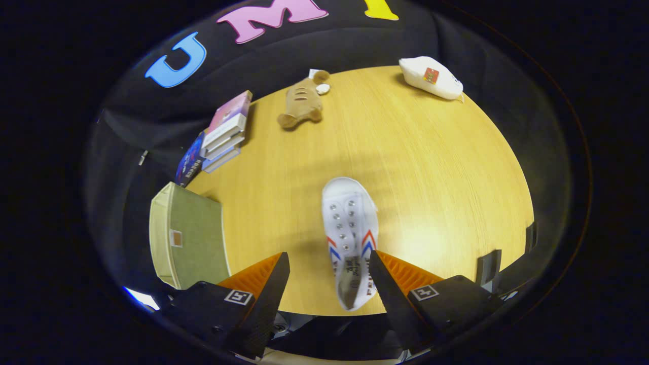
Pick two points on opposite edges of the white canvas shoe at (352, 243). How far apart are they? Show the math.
True size ≈ 6.7 cm
Edge pixels: (328, 246), (377, 240)
Size in pixels = √((377 − 328)² + (246 − 240)²) = 49 px
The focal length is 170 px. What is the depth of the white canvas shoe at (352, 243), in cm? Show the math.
Depth = focal length × true size / size in pixels = 170 × 6.7 / 49 = 23.2 cm
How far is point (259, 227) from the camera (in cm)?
34.5
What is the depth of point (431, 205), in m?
0.244
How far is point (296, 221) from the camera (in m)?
0.318
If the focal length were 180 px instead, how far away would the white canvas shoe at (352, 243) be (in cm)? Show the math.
Depth = focal length × true size / size in pixels = 180 × 6.7 / 49 = 24.6 cm
